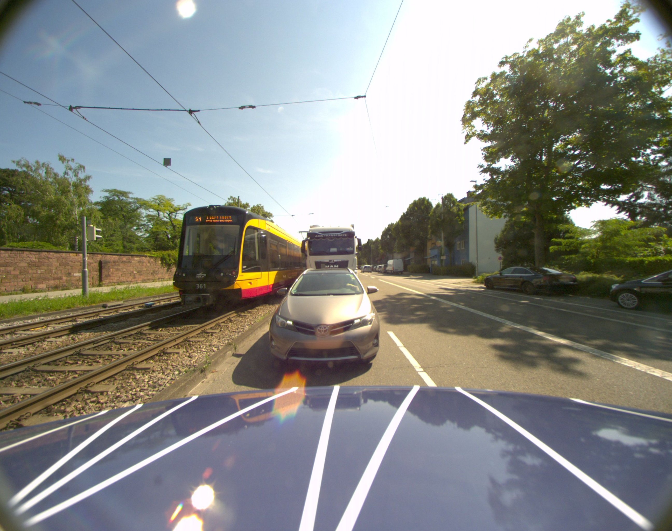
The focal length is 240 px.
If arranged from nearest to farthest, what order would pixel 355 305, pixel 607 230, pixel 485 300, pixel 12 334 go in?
pixel 355 305
pixel 12 334
pixel 485 300
pixel 607 230

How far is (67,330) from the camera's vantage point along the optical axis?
21.2ft

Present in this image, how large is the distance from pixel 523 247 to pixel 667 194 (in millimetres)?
14951

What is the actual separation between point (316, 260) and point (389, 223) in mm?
56373

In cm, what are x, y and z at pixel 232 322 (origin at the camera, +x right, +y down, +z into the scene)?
(-315, 165, 711)

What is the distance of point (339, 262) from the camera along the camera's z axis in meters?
10.9

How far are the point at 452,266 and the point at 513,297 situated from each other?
20.8m

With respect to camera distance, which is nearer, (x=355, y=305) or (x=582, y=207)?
(x=355, y=305)

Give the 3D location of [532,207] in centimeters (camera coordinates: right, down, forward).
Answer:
(1357, -418, 1640)

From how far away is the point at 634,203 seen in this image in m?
24.0

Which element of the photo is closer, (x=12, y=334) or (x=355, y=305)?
(x=355, y=305)

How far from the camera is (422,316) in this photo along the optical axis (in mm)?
7332

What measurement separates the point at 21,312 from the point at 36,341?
8.11 ft

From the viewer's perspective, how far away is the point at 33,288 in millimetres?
11198

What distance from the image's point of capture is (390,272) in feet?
146

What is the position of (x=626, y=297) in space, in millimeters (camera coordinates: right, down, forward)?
(9773, 1001, 7967)

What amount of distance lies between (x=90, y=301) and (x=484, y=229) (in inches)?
1477

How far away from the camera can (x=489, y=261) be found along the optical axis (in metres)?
31.8

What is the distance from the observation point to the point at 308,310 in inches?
152

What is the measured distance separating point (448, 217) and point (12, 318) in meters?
34.6

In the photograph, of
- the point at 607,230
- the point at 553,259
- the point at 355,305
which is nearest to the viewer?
the point at 355,305

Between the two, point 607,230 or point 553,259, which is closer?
point 607,230

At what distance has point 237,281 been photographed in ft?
23.2
